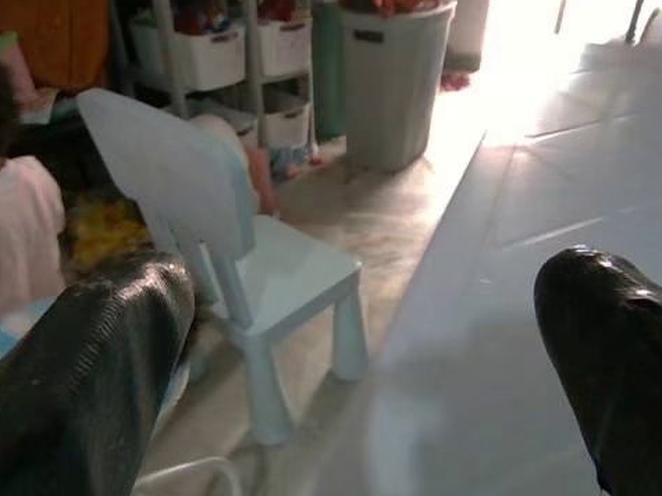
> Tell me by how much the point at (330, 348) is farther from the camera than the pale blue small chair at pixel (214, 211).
Roughly 0.441 m farther from the camera.
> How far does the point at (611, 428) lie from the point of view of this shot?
The camera is 0.079 m from the point at (611, 428).
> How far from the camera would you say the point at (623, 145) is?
Roughly 0.469 m from the viewpoint.
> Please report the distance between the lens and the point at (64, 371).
0.066 m, roughly.
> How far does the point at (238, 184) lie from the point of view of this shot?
It's about 0.677 m away.
